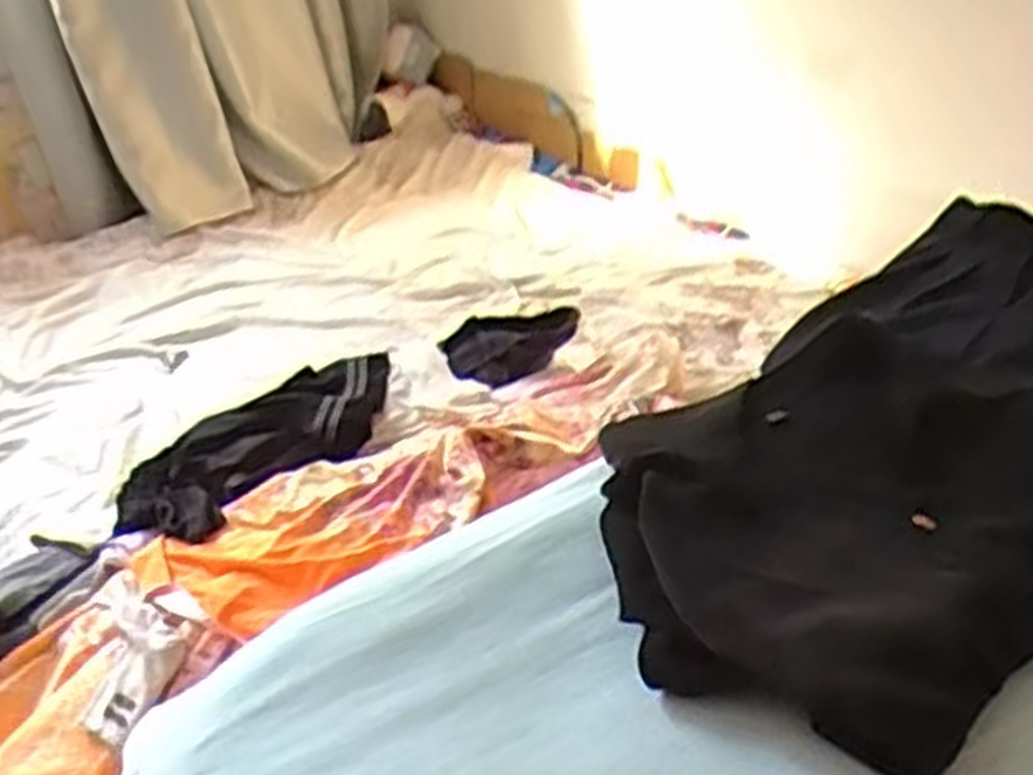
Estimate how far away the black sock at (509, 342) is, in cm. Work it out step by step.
Endpoints: (438, 346), (578, 328)
Actual size ≈ 21.4 cm
Size in pixels = sqrt((578 - 438)^2 + (346 - 328)^2) = 141 px
Focal length ≈ 1070 px
Distance = focal length * actual size / size in pixels = 1070 * 21.4 / 141 = 162.4 cm
